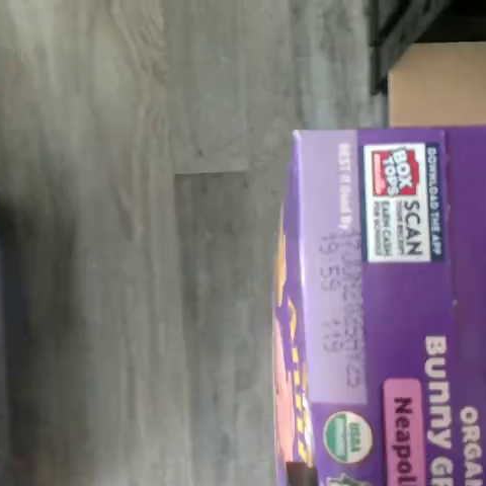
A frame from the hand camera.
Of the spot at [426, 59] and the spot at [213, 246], the spot at [426, 59] is higher.
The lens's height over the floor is 68.8 centimetres.
